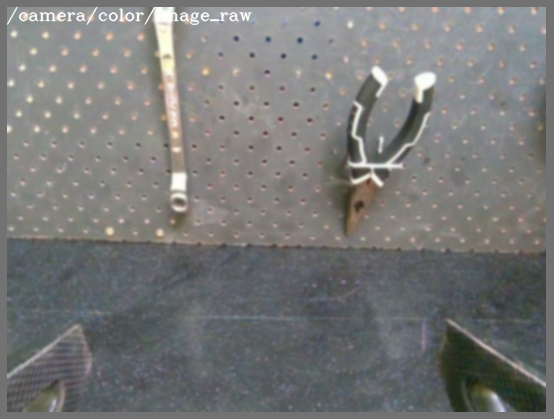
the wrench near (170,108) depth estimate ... 299 mm.
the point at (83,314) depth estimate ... 285 mm.
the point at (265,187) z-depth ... 351 mm.
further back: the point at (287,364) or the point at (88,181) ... The point at (88,181).
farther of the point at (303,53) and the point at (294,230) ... The point at (294,230).
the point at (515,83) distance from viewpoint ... 318 mm.
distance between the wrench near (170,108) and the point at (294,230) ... 168 mm.
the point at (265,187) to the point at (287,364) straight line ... 161 mm.
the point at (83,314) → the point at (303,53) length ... 278 mm.
